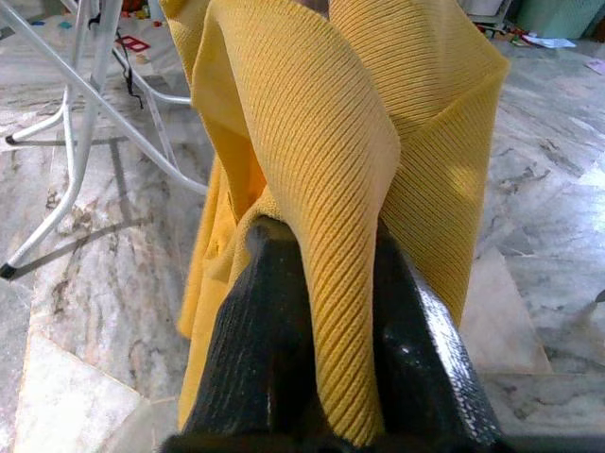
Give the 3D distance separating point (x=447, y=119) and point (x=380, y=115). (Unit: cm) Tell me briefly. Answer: The distance is about 3.1 cm.
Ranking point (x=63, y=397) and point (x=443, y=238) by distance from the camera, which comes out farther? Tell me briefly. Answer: I'd go with point (x=63, y=397).
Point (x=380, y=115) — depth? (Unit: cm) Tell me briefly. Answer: 7.0 cm or so.
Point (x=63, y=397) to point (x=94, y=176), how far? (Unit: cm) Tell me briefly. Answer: Somewhere around 60.8 cm.
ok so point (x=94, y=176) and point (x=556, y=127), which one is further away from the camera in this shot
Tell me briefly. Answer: My answer is point (x=556, y=127).
